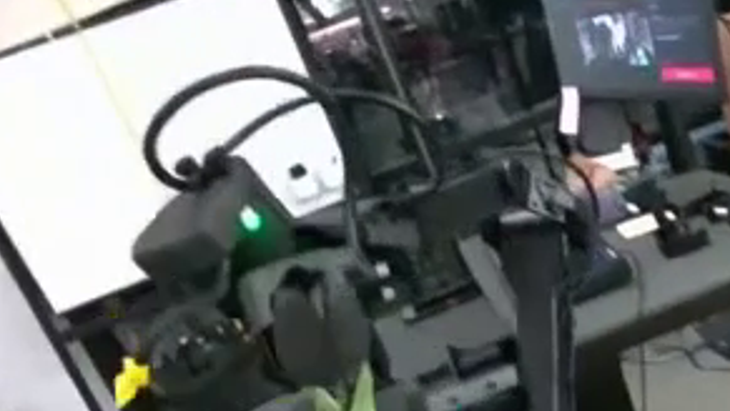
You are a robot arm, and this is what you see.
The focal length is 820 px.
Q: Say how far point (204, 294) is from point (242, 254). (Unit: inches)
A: 1.1 in
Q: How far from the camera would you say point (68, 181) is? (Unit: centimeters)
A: 320.0 cm
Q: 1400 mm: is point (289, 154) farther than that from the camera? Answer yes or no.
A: yes
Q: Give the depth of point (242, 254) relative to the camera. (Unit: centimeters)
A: 41.7 cm
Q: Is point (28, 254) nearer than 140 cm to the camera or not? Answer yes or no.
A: no
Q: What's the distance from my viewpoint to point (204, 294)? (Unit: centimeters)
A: 40.2 cm
